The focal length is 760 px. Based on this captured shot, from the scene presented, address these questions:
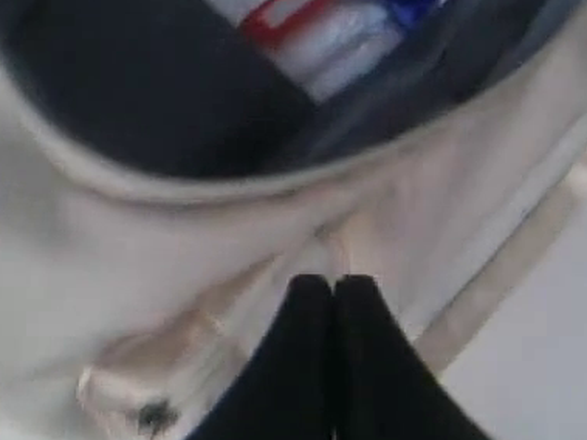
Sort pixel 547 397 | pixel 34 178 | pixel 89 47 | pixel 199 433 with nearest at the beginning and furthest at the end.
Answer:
pixel 199 433, pixel 34 178, pixel 89 47, pixel 547 397

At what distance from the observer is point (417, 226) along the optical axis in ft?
0.93

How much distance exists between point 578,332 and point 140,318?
0.25 metres

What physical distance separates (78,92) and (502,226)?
0.24m

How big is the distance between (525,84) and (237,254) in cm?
14.0

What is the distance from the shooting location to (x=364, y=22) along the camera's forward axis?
1.106 ft

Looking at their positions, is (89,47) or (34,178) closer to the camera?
(34,178)

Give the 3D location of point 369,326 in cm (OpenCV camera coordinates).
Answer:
(1.0, 1.3, 9.9)

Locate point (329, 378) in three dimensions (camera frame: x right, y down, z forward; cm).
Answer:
(0.4, 1.8, 9.1)

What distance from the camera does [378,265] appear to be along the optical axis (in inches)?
10.86

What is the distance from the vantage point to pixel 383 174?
23.3cm

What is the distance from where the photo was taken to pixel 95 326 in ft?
0.69

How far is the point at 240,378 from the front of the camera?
0.09 metres

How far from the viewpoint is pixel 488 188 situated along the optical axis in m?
0.31

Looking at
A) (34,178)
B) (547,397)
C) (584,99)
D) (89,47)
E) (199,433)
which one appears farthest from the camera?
(547,397)

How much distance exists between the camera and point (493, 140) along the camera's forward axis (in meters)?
0.29

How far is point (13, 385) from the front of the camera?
21.4 centimetres

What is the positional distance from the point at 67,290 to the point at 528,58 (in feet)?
0.52

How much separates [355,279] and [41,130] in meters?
0.11

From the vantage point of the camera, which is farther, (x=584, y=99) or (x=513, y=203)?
(x=513, y=203)

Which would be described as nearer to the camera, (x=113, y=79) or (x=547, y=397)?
(x=113, y=79)

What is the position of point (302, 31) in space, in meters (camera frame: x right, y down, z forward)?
(0.004, -0.084, 0.335)

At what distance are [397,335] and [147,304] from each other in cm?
12.5
